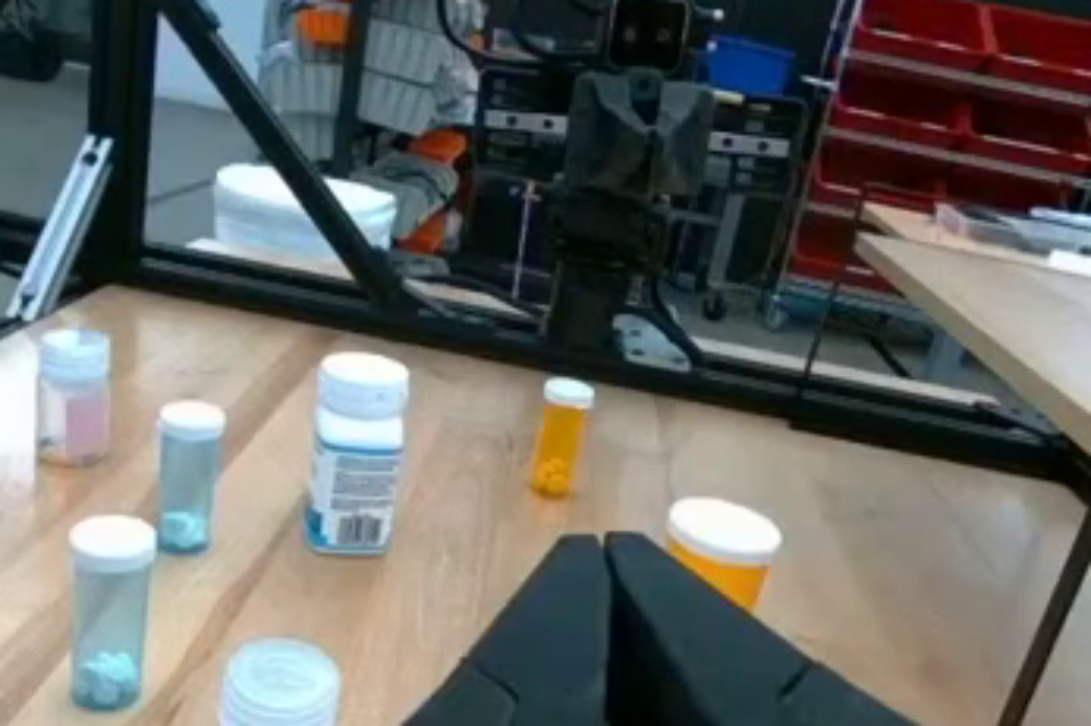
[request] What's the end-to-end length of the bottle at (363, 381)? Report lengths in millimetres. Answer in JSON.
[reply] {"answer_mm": 90}
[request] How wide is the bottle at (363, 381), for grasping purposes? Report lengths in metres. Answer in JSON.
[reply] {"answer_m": 0.037}
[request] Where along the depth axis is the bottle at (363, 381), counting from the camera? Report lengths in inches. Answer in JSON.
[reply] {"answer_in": 17.2}
